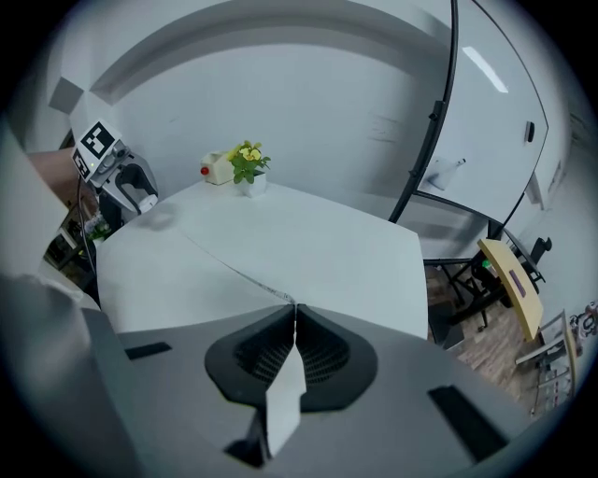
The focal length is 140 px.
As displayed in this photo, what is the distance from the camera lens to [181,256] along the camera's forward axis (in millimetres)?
242

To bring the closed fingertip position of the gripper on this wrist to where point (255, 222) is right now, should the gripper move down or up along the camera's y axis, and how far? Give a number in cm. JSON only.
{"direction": "up", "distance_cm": 8.9}

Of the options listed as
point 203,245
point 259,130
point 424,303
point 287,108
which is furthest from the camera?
point 259,130

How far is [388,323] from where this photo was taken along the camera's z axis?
0.584 ft

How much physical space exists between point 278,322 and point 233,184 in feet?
1.762

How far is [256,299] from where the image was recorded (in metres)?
0.200

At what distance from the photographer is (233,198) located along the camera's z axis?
413 millimetres

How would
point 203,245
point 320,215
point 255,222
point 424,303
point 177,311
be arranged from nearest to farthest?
point 177,311, point 424,303, point 203,245, point 255,222, point 320,215

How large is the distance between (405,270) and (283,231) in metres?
0.280

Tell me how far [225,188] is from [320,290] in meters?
0.474

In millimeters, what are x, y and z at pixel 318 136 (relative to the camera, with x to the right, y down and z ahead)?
(90, -478, 585)

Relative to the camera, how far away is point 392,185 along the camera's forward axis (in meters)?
0.731

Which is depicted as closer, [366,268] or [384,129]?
[366,268]

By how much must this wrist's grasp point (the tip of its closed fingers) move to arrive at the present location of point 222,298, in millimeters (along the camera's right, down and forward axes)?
(-112, 42, 88)

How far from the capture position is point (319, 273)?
0.243 m

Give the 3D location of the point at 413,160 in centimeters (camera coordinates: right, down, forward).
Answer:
(64.7, -43.8, 61.1)

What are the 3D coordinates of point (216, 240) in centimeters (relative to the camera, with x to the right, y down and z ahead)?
(-18.0, 0.7, 28.2)

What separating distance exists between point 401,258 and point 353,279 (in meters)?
0.144

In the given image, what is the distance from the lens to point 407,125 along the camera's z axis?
0.493 meters

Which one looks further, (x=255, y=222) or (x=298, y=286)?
(x=255, y=222)

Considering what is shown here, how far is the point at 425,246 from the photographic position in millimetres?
1102

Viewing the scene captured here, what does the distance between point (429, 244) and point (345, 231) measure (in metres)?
1.368

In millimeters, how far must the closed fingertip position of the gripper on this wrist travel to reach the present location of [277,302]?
107

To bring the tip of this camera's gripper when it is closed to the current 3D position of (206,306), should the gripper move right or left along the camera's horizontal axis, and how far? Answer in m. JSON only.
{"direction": "left", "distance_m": 0.134}

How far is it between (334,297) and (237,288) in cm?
15.5

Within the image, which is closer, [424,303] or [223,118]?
[424,303]

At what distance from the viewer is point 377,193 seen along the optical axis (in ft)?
2.548
